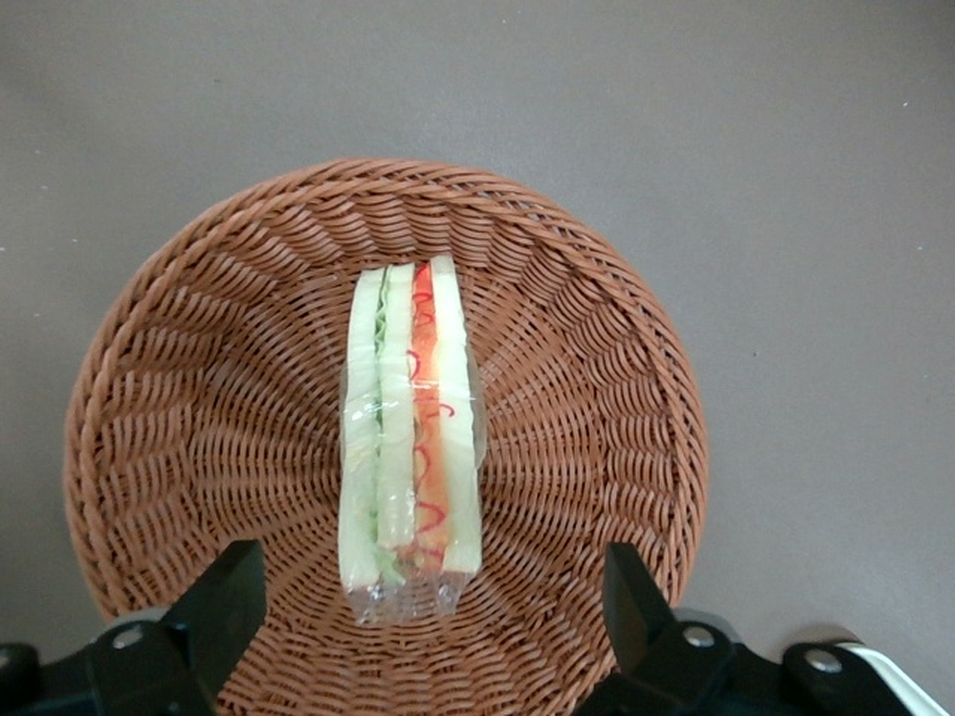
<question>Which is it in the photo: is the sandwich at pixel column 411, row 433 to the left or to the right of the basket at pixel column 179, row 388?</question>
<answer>right</answer>
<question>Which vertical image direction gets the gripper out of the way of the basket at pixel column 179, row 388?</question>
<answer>down</answer>
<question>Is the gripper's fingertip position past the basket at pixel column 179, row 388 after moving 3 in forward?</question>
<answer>no</answer>
